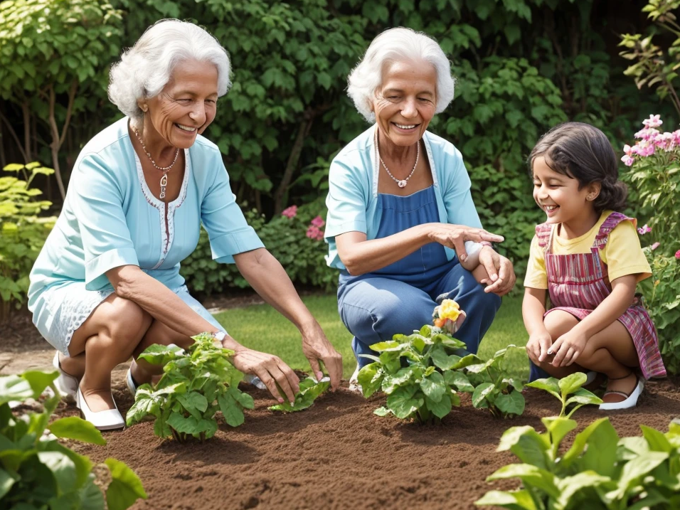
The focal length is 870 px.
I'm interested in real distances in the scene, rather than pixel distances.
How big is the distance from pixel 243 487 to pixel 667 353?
203 centimetres

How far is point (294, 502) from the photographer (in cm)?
224

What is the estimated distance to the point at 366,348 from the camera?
382 cm

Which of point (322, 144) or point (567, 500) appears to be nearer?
point (567, 500)

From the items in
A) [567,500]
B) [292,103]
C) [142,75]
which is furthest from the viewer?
[292,103]

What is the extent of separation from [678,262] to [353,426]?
5.64ft

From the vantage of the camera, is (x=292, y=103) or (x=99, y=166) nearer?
(x=99, y=166)

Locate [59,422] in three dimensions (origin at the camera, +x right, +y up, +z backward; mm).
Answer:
(-664, -397, -2064)

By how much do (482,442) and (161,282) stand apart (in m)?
1.58

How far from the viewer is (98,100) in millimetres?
7021

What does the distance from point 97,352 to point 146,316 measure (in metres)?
0.23

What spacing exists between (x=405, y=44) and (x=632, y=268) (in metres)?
1.23

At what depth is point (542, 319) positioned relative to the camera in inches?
131

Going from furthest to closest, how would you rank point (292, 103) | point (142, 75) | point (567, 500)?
point (292, 103) → point (142, 75) → point (567, 500)

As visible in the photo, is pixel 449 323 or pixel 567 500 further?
pixel 449 323

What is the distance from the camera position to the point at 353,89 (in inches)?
145

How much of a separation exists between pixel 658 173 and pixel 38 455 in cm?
285

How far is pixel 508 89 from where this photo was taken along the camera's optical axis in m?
6.71

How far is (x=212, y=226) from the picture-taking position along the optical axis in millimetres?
3645

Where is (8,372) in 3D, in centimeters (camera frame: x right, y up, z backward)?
(-165, -58, -433)

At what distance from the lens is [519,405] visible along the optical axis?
2.95 m

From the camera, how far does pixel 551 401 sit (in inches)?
129

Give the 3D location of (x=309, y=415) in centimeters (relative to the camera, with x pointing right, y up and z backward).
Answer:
(-11, -59, -319)
